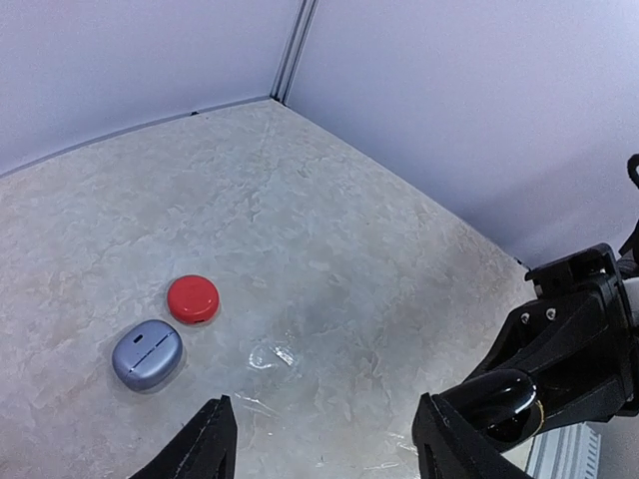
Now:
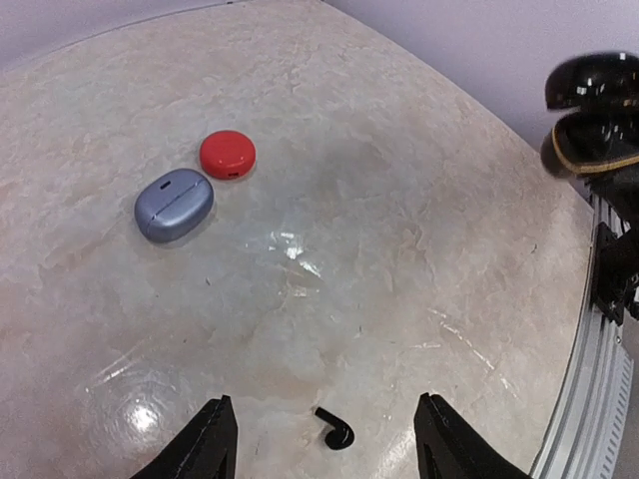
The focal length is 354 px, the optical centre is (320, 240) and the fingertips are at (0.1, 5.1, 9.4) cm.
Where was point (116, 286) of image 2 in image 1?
[101, 428]
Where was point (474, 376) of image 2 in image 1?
out of view
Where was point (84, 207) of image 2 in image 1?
[65, 350]
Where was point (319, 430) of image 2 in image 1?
out of view
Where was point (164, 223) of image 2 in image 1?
[140, 375]
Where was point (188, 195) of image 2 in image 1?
[159, 348]
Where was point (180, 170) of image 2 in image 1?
[150, 321]
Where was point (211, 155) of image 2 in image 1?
[178, 302]
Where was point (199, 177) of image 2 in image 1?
[168, 328]
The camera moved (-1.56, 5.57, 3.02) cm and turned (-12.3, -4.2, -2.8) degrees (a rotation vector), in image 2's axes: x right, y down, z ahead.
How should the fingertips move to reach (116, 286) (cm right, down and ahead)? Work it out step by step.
Match in image 1: (101, 428)
Lens distortion: too large to triangulate
Depth by eye ≈ 21.3 cm
Right of the camera ≈ -14.0 cm
Down from the camera ≈ 3.2 cm
From the fingertips = (right, down, depth) - fingertips = (-14.0, 3.2, 21.3) - (0.1, 5.1, 9.4) = (-14.1, -1.9, 11.9) cm
If I closed now, would that point be between the fingertips? no
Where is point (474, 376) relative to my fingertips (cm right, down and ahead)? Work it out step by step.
Match in image 1: out of view, so can't triangulate
Depth by eye ≈ 25.4 cm
Right of the camera ≈ 12.5 cm
Down from the camera ≈ 11.1 cm
From the fingertips = (right, down, depth) - fingertips = (12.5, 11.1, 25.4) - (0.1, 5.1, 9.4) = (12.4, 6.0, 16.0) cm
If I closed now, would that point be between the fingertips? no
